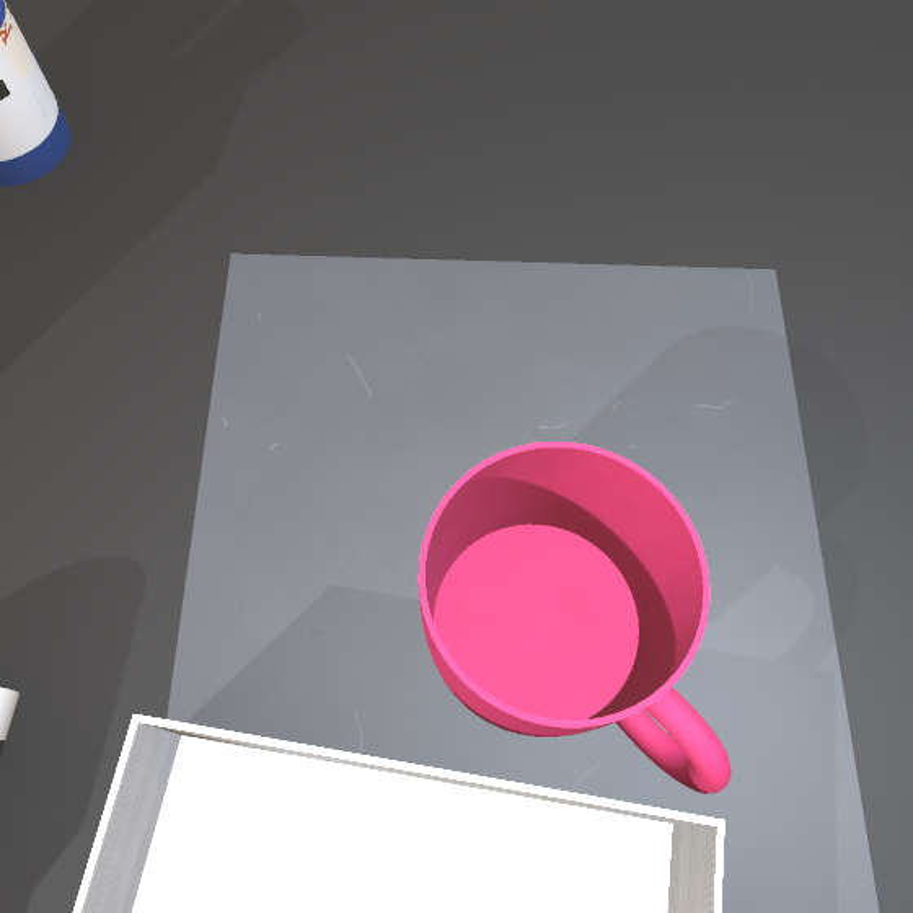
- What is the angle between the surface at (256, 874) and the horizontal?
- Around 0°.
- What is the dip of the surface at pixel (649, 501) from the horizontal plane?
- Around 90°.
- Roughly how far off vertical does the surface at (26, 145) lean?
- Around 1°.
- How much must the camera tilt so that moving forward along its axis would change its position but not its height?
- Around 67°.
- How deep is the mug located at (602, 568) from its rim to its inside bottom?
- Around 6.6 cm.
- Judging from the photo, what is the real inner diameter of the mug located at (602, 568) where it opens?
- Around 7.9 cm.
